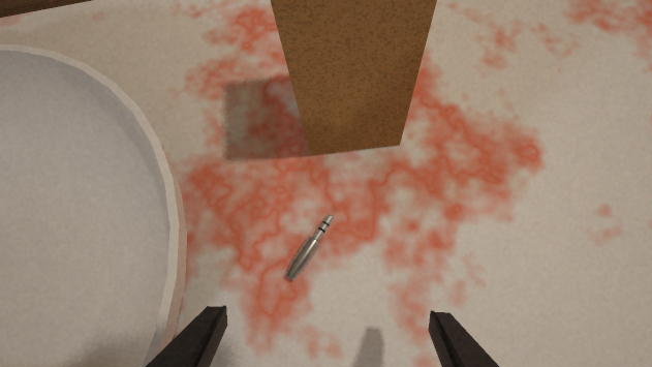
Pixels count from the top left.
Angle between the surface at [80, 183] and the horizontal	31 deg
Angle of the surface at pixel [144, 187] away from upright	48 deg
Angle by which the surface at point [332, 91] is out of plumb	0 deg
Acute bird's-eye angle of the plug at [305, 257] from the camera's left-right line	57 deg
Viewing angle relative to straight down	21 deg
